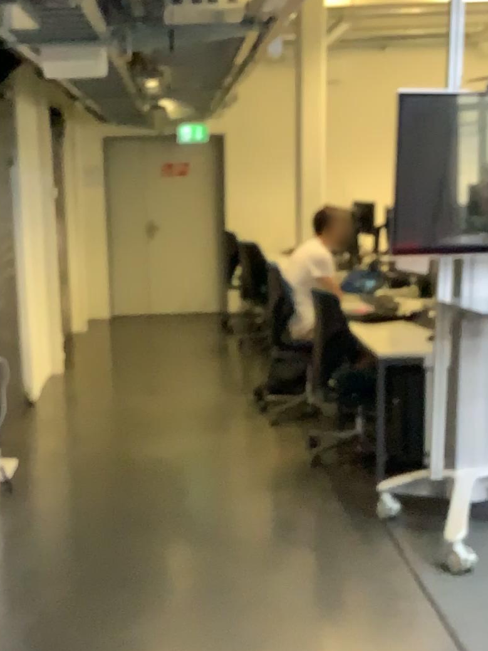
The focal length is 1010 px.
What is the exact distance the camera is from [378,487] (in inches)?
188

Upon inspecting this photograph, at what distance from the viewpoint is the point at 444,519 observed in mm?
4344

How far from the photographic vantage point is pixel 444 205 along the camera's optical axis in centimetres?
418

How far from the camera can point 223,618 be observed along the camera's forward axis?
358cm

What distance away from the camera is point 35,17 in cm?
334

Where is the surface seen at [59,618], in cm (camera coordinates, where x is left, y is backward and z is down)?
(67, -358, 106)

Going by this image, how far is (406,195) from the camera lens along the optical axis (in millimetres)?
4112

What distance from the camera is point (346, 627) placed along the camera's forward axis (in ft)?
11.5

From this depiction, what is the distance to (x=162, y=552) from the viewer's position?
4.21m

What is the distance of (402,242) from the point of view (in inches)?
164
